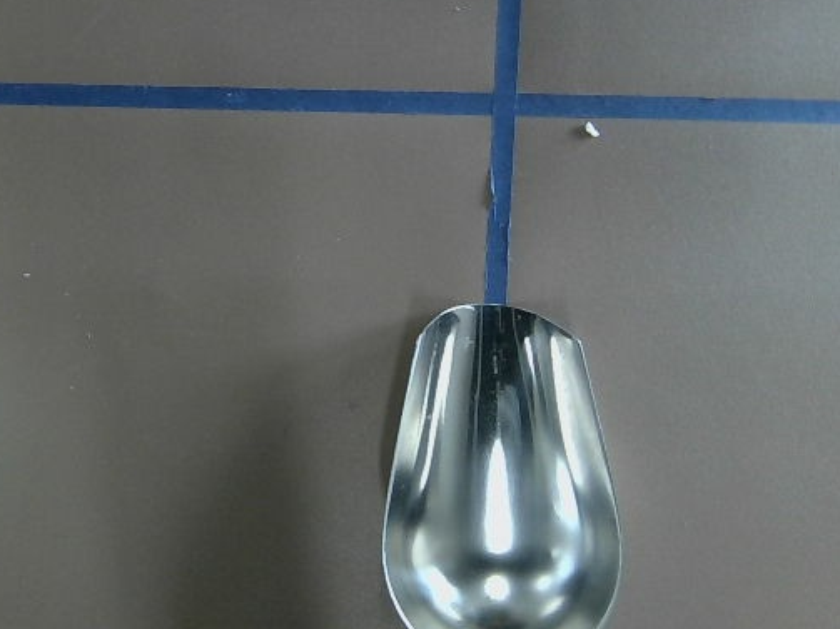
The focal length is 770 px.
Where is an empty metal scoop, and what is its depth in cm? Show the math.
Location: (505, 516)
Opposite edges: (386, 491), (613, 491)
Size in the image = 613 − 386 = 227 px
True size ≈ 9.6 cm
Depth = focal length × true size ÷ size in the image = 770 × 9.6 ÷ 227 = 32.6 cm
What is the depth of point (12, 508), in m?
0.361
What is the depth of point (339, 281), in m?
0.349
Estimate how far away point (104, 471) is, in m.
0.358
